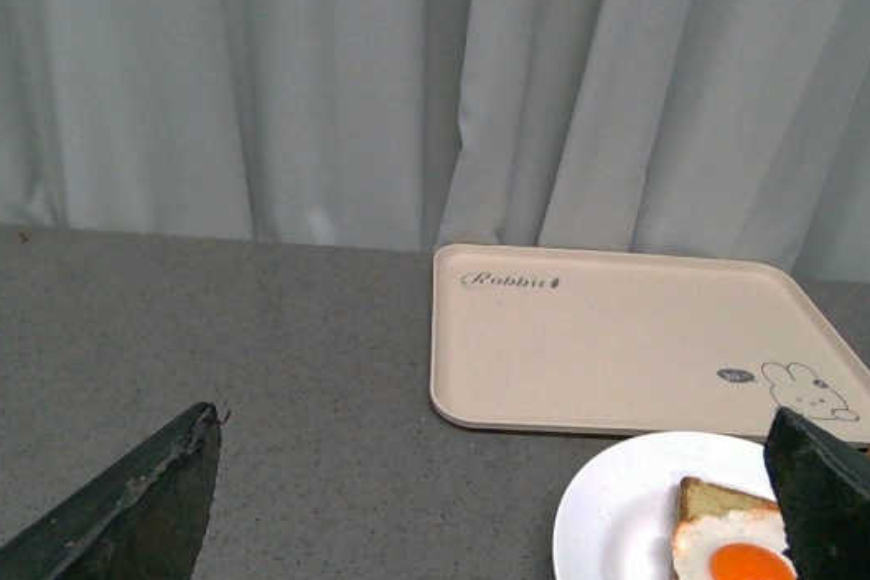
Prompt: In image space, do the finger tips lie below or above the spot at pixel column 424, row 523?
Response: In the 2D image, the finger tips are above the spot at pixel column 424, row 523.

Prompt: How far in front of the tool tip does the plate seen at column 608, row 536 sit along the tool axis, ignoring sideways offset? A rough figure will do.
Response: The plate seen at column 608, row 536 is 0.20 meters ahead.

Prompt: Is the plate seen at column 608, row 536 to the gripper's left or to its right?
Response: Hmm, right.

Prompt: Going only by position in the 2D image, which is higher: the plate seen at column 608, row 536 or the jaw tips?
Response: The jaw tips are higher in the 2D image.

